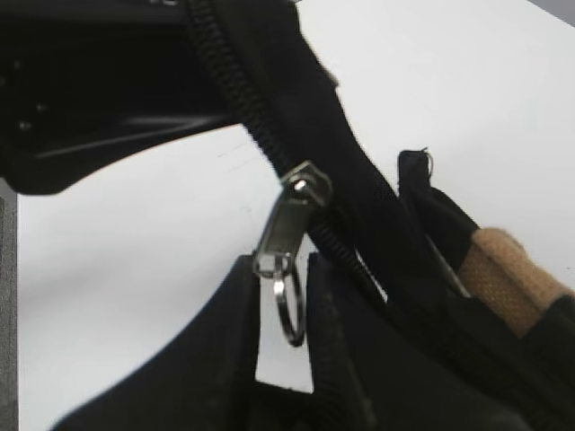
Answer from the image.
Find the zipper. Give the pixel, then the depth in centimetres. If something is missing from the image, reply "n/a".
(292,220), 10 cm
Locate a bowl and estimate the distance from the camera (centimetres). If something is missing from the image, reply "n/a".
n/a
